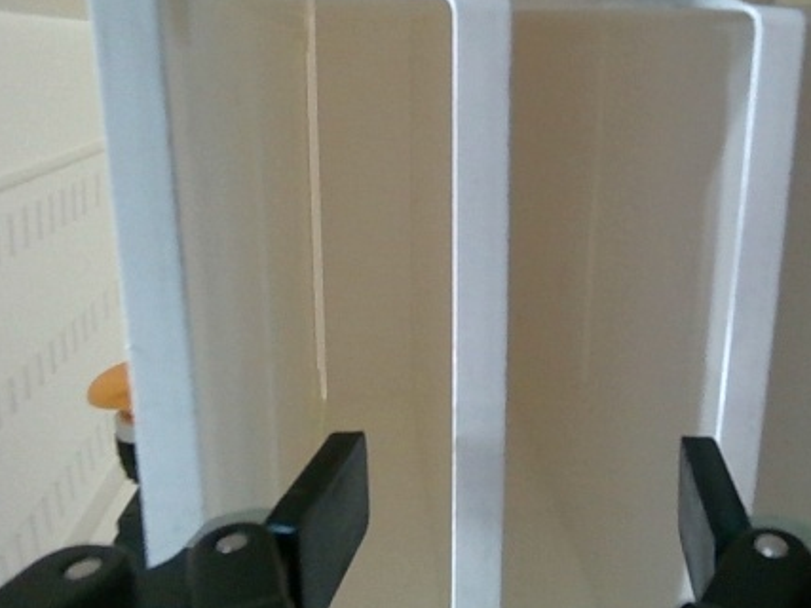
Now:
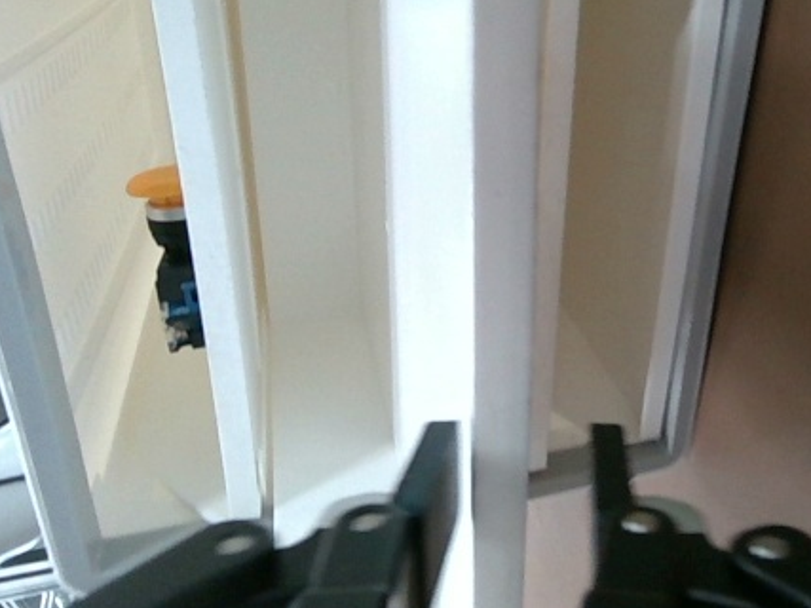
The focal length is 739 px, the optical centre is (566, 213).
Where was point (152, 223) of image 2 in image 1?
[124, 446]
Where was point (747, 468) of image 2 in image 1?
out of view
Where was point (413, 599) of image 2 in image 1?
on the gripper
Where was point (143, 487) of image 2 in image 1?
out of view
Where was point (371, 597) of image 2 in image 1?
on the gripper
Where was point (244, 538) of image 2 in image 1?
on the gripper
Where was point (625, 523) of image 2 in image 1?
on the gripper
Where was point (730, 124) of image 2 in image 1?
out of view
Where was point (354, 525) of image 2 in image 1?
on the gripper
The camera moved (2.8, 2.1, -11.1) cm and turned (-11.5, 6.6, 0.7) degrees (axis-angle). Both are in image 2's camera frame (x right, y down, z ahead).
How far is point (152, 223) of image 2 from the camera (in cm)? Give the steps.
Match in image 1: (124, 446)
Lens distortion: small
Corrected for the turn = (124, 446) rotated by (11.5, -6.6, -0.7) degrees = (25, 308)
Parallax in x = 25 - 152 = -127 px
Pixels from centre = 25 - 566 = -541 px
Depth = (focal length * move right - pixels from centre * move ahead) / parallax = (739 * 2.8 - (-541) * (-11.1)) / (-127) = (2069.2 - 6005.1) / (-127) = -3935.9 / (-127) = 31.0 cm
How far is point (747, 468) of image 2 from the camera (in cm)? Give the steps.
Match in image 1: out of view, so can't triangulate
Depth by eye ≈ 33.9 cm
